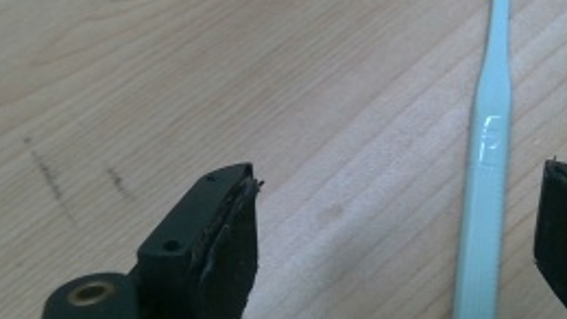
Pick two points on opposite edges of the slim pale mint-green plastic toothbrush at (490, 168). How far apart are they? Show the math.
Actual size ≈ 1.2 cm
Opposite edges: (468, 166), (505, 170)
Size in pixels = √((505 - 468)² + (170 - 166)²) = 37 px
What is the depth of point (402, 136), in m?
0.164
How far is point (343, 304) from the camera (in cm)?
15.3
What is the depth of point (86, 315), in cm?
6.3
